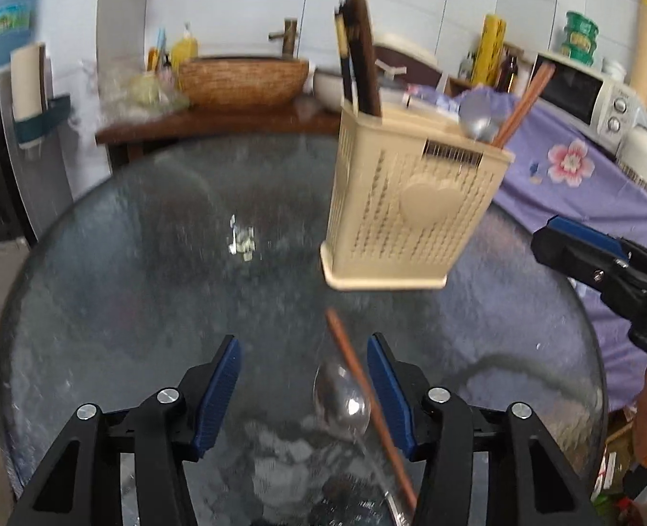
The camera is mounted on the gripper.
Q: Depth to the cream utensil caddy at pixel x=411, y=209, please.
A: 220 millimetres
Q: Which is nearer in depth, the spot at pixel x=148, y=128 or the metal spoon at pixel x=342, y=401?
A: the metal spoon at pixel x=342, y=401
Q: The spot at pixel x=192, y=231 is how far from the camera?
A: 304 millimetres
